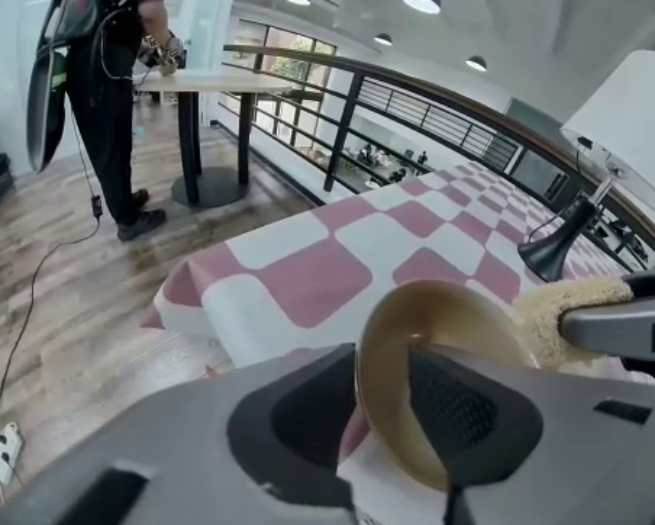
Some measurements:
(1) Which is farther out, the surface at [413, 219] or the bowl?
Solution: the surface at [413, 219]
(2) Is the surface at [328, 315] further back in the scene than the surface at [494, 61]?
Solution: no
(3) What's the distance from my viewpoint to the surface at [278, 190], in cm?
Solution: approximately 165.4cm
